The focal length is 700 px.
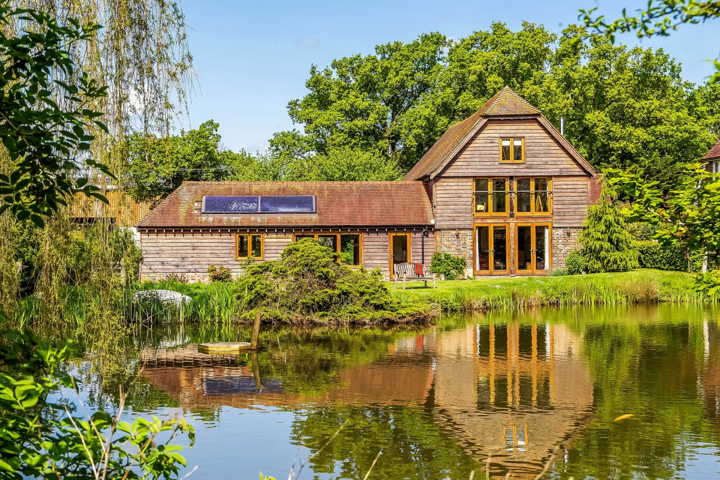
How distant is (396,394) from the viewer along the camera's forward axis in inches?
444

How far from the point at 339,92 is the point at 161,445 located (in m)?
43.7

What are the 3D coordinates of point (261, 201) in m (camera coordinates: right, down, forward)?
(-3.90, -1.52, 27.80)

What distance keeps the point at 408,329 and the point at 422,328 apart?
1.30 feet

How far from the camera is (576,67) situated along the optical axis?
41.2m

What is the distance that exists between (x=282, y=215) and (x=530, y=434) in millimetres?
19516

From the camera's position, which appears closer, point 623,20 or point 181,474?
point 623,20

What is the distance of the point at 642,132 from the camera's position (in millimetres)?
40281

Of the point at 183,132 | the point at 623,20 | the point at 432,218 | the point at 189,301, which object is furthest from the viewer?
the point at 432,218

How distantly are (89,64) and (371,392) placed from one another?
673 centimetres

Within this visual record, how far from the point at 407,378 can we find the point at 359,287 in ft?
23.5

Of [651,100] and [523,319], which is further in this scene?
[651,100]

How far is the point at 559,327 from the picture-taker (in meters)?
17.9

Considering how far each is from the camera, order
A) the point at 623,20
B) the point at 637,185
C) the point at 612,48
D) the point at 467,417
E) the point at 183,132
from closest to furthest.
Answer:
the point at 623,20 < the point at 637,185 < the point at 183,132 < the point at 467,417 < the point at 612,48

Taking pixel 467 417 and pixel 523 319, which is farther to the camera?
pixel 523 319

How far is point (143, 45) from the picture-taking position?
7254 millimetres

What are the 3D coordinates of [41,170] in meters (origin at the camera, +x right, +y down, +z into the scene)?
(-1.83, -0.40, 4.03)

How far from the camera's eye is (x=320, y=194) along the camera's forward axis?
28.9 m

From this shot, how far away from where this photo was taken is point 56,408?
3756 millimetres

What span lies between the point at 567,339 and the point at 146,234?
16977mm

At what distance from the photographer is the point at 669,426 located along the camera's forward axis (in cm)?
917

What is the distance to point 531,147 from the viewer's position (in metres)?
29.1

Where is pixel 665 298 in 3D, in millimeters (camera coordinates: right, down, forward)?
(10155, 1943, 23219)
